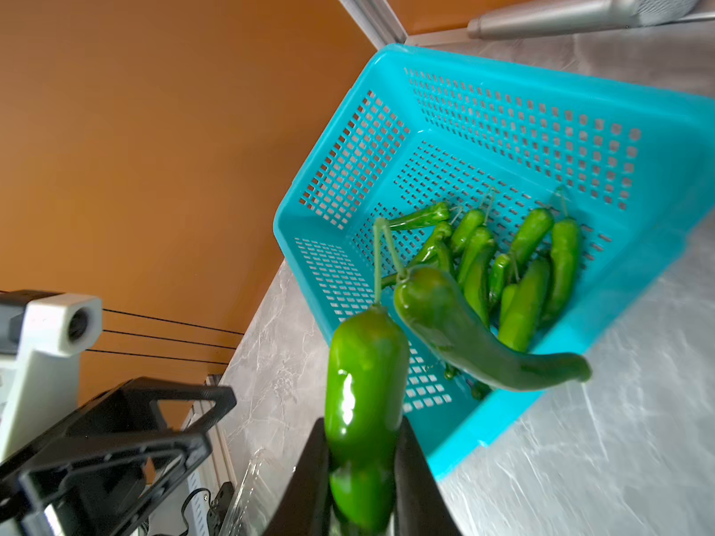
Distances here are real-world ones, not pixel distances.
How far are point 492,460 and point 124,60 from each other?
23.08 inches

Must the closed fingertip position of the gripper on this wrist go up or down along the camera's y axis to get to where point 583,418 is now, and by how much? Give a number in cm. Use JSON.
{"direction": "down", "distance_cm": 5.6}

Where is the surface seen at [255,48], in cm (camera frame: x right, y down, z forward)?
(-15.6, -31.3, 45.7)

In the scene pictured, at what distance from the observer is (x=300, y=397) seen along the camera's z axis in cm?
43.6

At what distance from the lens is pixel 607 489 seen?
0.675 ft

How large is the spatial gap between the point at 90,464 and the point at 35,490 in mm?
21

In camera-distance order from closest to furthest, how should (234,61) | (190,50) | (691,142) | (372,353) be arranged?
(372,353) < (691,142) < (190,50) < (234,61)

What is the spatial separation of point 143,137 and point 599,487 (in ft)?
1.973

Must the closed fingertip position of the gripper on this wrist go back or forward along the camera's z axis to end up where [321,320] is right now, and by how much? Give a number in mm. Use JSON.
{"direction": "forward", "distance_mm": 193}

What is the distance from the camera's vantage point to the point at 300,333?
1.556ft

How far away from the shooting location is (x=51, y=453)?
0.157 meters

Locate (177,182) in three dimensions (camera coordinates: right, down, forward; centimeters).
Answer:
(-27.7, -12.3, 46.6)

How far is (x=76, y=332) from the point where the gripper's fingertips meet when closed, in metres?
0.196

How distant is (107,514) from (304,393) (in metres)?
0.272

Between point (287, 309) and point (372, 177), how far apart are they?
0.251m

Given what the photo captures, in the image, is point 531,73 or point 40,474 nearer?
point 40,474

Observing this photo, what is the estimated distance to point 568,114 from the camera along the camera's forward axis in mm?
204

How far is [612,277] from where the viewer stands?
0.152 m

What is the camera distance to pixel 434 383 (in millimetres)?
270

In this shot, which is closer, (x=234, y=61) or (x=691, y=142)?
(x=691, y=142)

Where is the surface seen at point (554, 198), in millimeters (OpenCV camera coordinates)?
(182, -60, 274)

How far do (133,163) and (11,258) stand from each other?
0.185 m

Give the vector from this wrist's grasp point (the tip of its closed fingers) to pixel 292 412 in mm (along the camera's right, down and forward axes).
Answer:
(-96, 144, 341)

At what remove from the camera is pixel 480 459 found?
261 mm

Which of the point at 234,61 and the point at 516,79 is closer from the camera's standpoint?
the point at 516,79

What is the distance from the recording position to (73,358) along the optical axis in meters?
0.195

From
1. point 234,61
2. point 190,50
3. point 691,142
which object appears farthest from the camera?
point 234,61
